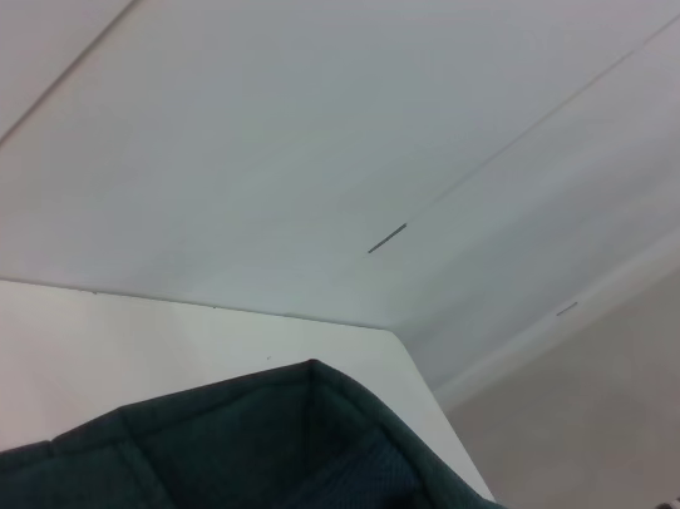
- Range to the surface at column 584, row 123?
- 62.9 centimeters.
- farther from camera: the surface at column 478, row 48 or the surface at column 439, row 196?
- The surface at column 439, row 196.
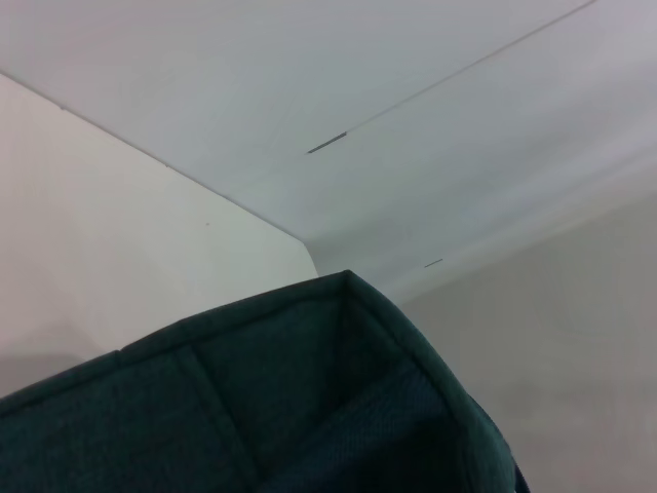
- Range to the surface at column 448, row 189?
- 85.0 centimeters.
- farther from camera: the surface at column 249, row 103 or the surface at column 70, row 28?
- The surface at column 249, row 103.
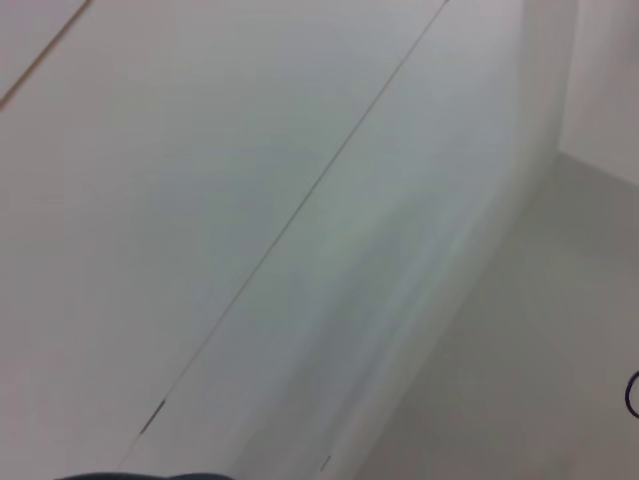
- Range to the surface at column 608, row 60?
- 144.5 centimeters.
- farther from camera: the surface at column 397, row 288 or the surface at column 556, row 189?
- The surface at column 556, row 189.
